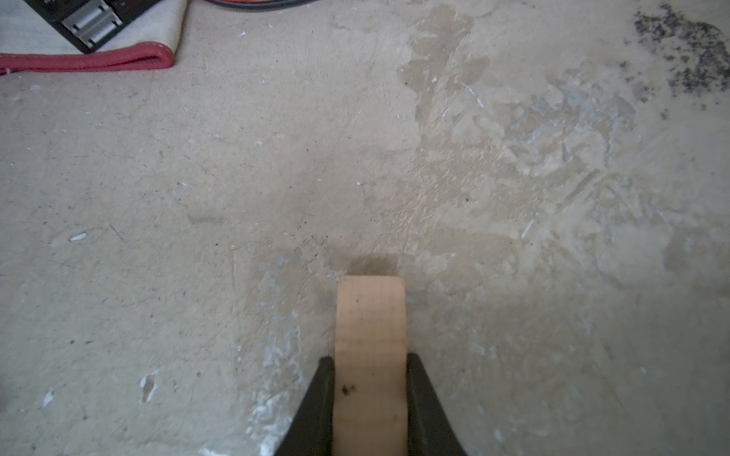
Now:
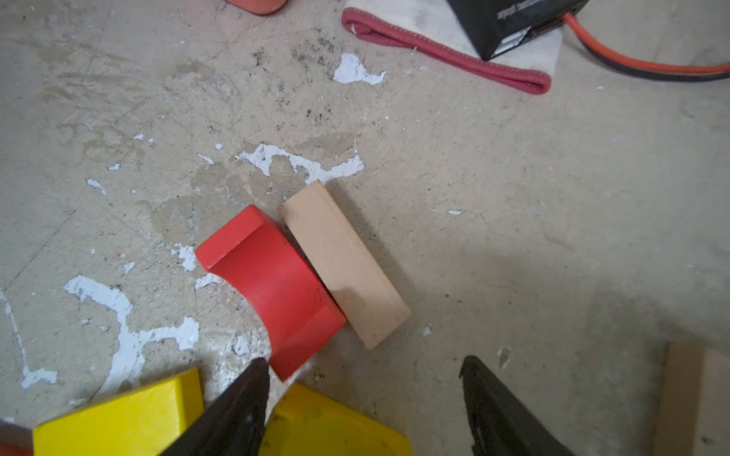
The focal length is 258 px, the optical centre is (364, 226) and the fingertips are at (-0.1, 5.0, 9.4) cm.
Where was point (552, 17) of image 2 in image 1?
out of view
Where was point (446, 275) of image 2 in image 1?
[70, 318]
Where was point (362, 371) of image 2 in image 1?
out of view
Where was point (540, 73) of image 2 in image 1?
[146, 44]
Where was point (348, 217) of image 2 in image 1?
out of view
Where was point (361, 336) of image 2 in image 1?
out of view
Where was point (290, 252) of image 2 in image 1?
out of view
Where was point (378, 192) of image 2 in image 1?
out of view
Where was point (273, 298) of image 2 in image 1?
out of view
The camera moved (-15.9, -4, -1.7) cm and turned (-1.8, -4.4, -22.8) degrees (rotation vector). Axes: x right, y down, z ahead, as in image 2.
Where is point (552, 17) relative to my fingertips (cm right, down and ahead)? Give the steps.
Match in image 1: out of view, so can't triangulate
Depth by eye: about 14.3 cm
Right of the camera: about 10.5 cm
Down from the camera: about -10.9 cm
From the fingertips = (right, down, depth) - fingertips = (10.5, -10.9, 14.3) - (-0.1, 5.0, 9.4) = (10.6, -15.9, 4.9) cm
Would the fingertips close on that exact spot? no
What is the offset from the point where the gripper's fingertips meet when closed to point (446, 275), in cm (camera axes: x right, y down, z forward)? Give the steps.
Match in image 1: (70, 318)
Lens distortion: small
Corrected for the turn = (70, 318) rotated by (1.8, 4.4, 22.8) degrees = (103, 195)
Parallax in x = 103 - 446 = -343 px
Pixels from centre = 103 - 364 = -261 px
Depth = (focal length * move right - pixels from centre * move ahead) / parallax = (258 * (-15.9) - (-261) * (-1.7)) / (-343) = (-4102.2 - 443.7) / (-343) = -4545.9 / (-343) = 13.3 cm
Right of the camera = (x - centre x) * depth / focal length = (446 - 364) * 13.3 / 258 = 4.2 cm
Down from the camera = (y - centre y) * depth / focal length = (275 - 226) * 13.3 / 258 = 2.5 cm
From the fingertips = (right, down, depth) - fingertips = (4.2, 2.5, 13.3) - (-0.1, 5.0, 9.4) = (4.3, -2.5, 3.9) cm
Would the fingertips close on that exact spot? no
